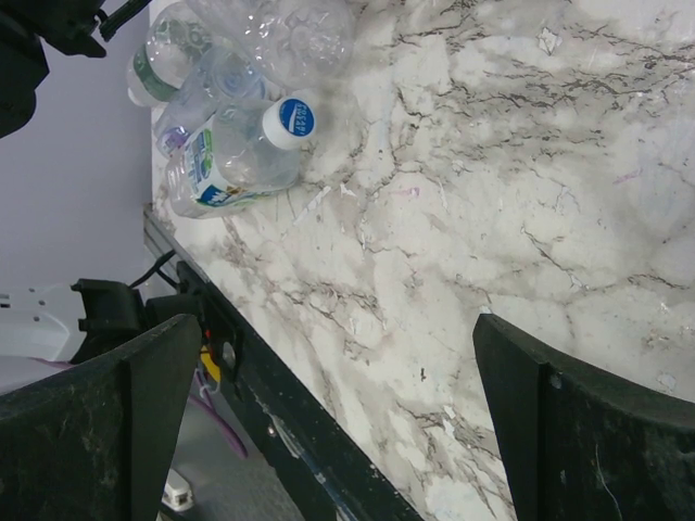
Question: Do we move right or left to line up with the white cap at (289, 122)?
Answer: left

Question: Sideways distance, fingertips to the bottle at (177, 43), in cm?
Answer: left by 14.6 cm

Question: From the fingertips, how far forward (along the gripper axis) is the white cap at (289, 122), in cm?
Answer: 17.4 cm

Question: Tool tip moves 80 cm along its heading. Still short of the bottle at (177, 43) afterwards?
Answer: no

